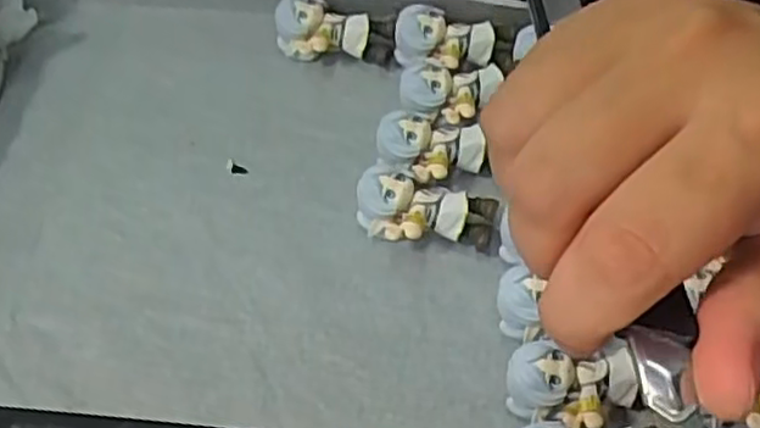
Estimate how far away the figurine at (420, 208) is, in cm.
36.4
